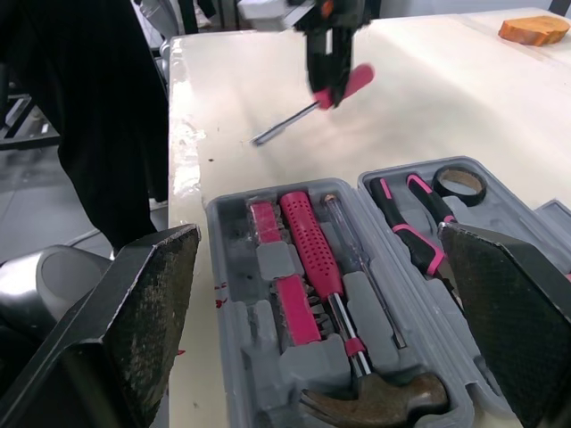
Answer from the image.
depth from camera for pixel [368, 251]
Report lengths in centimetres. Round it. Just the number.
25

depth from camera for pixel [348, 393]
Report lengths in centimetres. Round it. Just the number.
19

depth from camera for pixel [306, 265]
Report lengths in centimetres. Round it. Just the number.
24

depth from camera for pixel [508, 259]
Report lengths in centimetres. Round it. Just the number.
7

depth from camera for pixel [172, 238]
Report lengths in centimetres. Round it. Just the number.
8

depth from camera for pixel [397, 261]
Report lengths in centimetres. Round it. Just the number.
24

